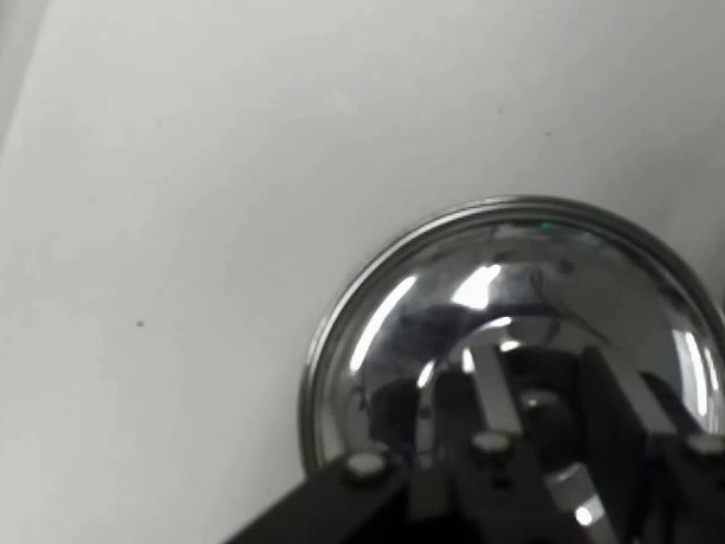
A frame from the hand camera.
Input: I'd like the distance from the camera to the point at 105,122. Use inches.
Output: Roughly 9.9 in.
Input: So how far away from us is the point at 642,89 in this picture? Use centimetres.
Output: Roughly 24.7 cm.
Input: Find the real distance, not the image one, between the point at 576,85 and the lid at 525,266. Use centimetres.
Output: Roughly 8.7 cm.
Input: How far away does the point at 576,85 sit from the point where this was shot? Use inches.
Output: Roughly 9.8 in.
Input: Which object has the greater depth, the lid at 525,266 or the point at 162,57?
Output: The point at 162,57.
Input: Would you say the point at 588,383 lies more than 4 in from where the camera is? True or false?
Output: True.
